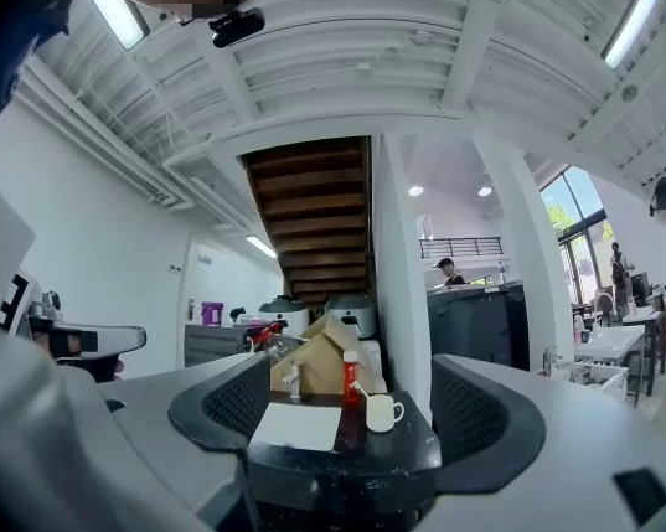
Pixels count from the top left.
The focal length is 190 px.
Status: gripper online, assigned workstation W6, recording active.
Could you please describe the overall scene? The scene is a bright indoor space with white walls, a white beamed ceiling and the underside of a brown staircase at the centre. Dark gripper fingers frame a black table holding several items, including a mug and a cardboard box. On the right, a person wearing a dark cap is visible in the background, and there are tall windows beyond.
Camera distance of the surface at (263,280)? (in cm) 436.5 centimetres
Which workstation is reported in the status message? Workstation W6
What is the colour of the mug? The mug is white.
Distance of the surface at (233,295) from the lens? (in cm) 333.7 centimetres
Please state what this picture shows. The picture shows a wide-angle view from a gripper facing a black table that holds a mug, a red cylindrical container and a cardboard box, inside a white-walled room.
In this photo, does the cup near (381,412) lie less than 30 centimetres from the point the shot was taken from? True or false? false
